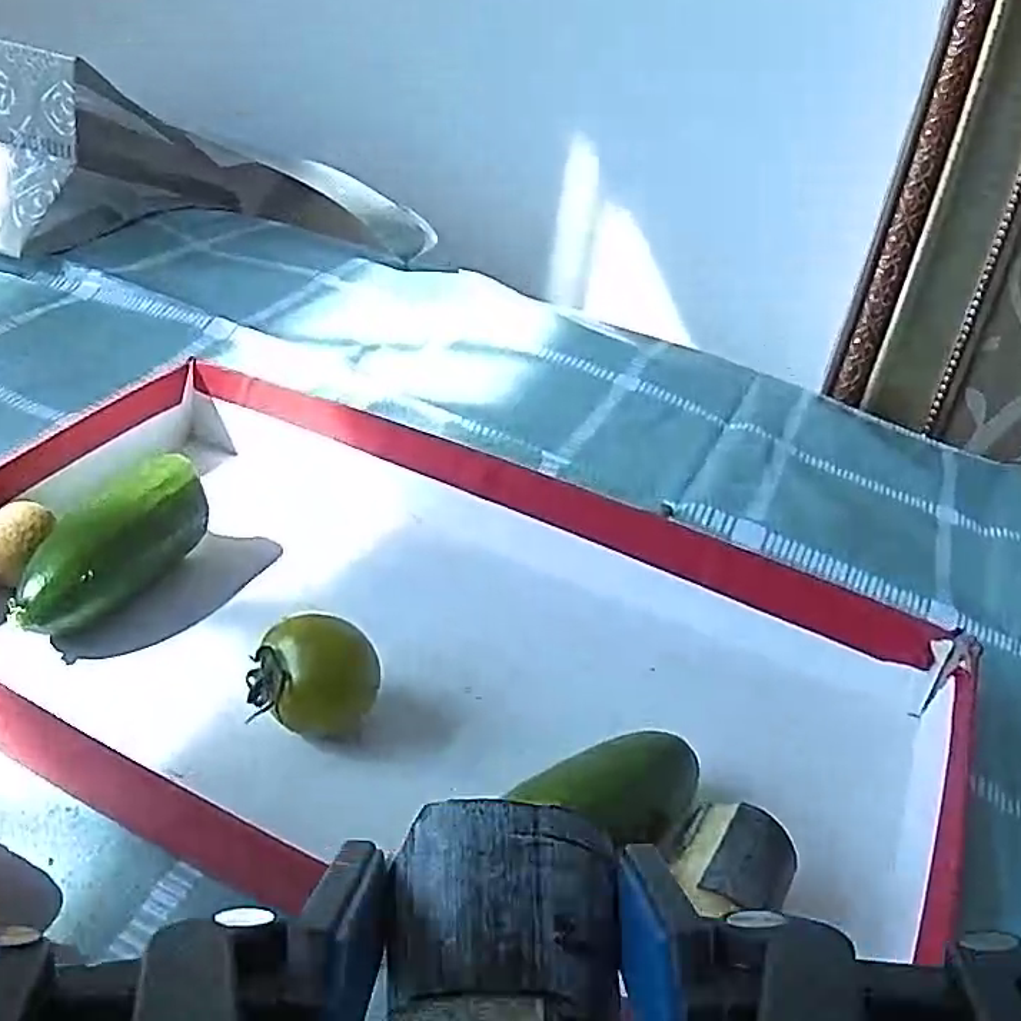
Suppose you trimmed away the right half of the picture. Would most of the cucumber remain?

Yes.

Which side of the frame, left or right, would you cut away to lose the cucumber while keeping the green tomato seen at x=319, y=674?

Left.

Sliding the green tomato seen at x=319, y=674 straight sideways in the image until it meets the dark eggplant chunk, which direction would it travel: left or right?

Right.

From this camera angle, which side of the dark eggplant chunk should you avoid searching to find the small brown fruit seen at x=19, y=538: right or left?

Right.

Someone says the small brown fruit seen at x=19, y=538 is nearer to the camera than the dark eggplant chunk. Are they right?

No.

